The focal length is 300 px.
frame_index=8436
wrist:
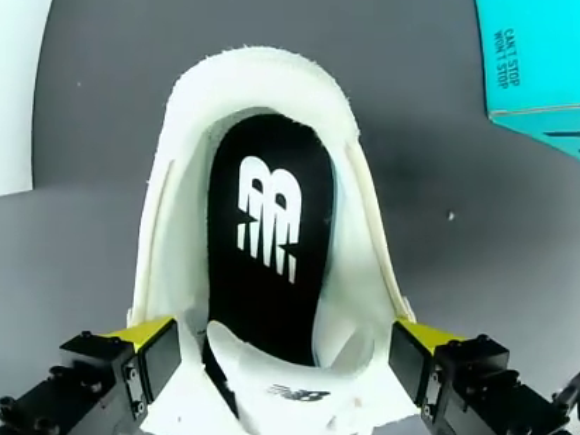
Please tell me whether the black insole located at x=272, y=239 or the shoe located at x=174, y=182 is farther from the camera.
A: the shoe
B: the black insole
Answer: B
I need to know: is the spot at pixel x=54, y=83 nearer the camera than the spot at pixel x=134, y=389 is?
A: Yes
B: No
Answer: B
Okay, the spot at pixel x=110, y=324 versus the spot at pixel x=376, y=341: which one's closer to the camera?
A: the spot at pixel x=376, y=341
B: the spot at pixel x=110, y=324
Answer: A
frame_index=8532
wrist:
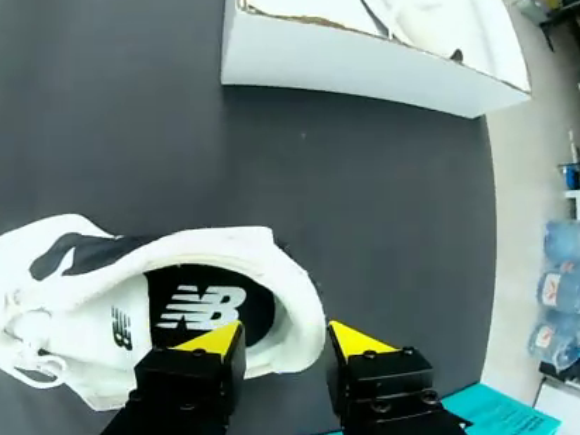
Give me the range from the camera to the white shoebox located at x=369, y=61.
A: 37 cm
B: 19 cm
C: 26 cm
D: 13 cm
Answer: B
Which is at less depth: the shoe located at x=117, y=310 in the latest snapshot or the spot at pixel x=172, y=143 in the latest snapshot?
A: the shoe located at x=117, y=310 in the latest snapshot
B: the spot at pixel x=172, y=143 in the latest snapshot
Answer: A
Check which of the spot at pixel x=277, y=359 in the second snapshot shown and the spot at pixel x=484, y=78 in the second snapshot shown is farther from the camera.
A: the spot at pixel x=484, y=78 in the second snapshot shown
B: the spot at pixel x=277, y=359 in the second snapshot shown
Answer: A
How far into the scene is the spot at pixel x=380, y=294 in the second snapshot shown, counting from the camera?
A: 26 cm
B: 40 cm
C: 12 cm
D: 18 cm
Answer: A
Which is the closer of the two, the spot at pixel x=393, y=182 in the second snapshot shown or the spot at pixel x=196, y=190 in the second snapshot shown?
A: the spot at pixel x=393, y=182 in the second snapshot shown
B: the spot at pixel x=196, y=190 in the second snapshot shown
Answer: B
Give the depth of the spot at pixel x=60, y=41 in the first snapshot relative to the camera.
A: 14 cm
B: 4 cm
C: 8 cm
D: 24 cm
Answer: A
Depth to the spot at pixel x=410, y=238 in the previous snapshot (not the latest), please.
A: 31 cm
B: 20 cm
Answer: B
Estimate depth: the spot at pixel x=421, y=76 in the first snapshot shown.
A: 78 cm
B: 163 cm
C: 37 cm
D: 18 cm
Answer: D
